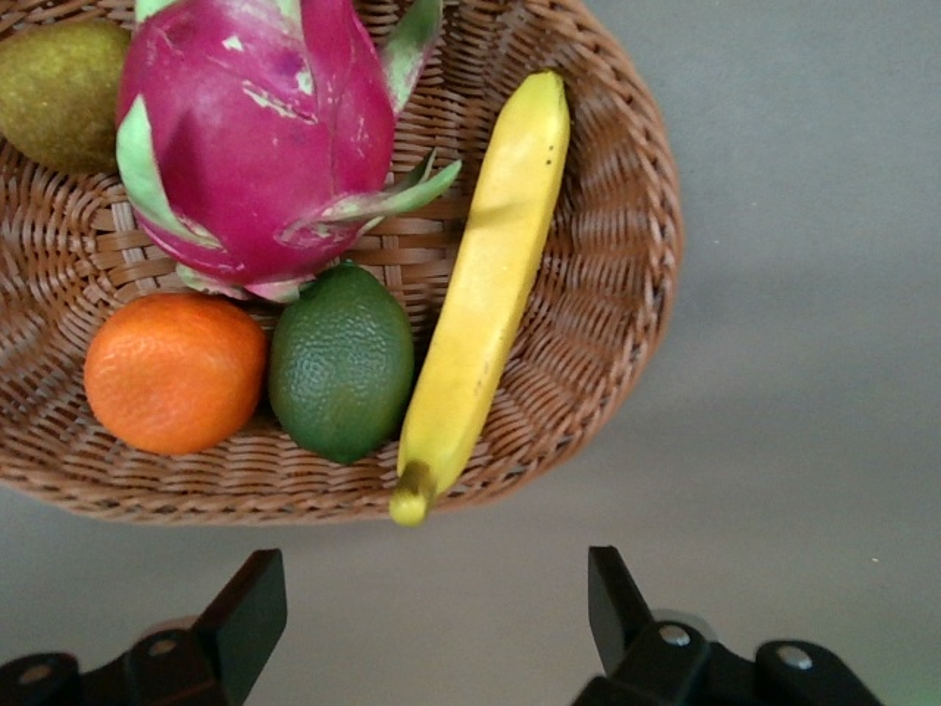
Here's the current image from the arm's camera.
The picture puts the woven basket at a depth of 0.269 m.
The breadth of the banana is about 0.035 m.
The estimate for the length of the banana is 0.186 m.
The z-distance from the camera to the banana is 0.236 m.
The depth at the yellow knobbly fruit at 61,69 is 0.206 m.
